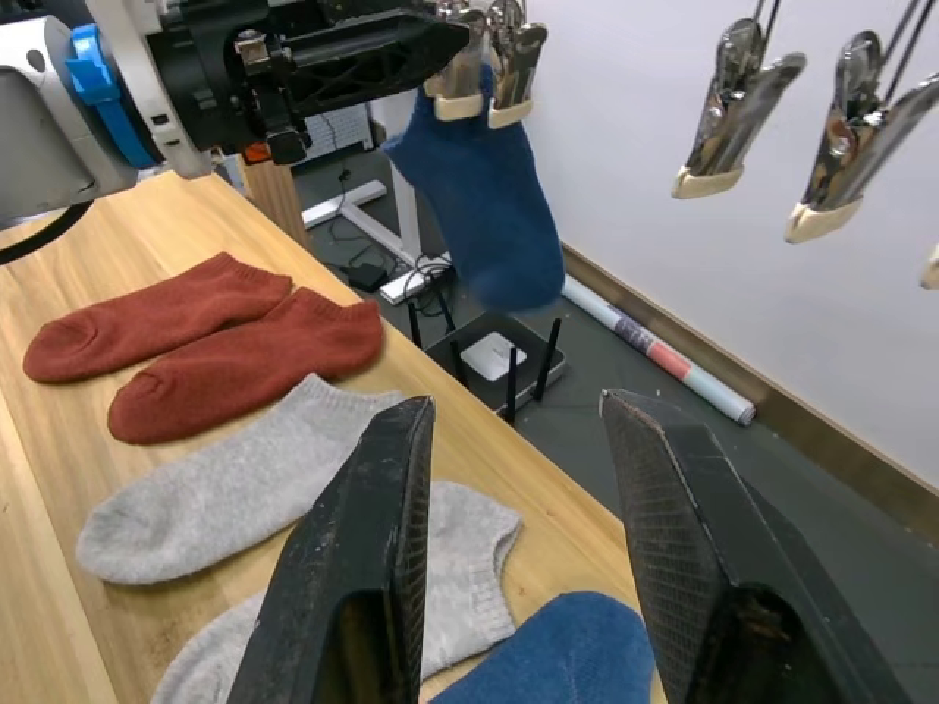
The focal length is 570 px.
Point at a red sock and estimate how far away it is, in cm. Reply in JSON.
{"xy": [109, 336], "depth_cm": 42.1}
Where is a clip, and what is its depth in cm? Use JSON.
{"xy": [517, 40], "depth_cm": 22.1}
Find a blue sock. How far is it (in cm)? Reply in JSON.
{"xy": [581, 649], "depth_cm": 26.0}
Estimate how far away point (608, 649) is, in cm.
25.9
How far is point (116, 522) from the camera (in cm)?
31.5
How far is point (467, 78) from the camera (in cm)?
23.6
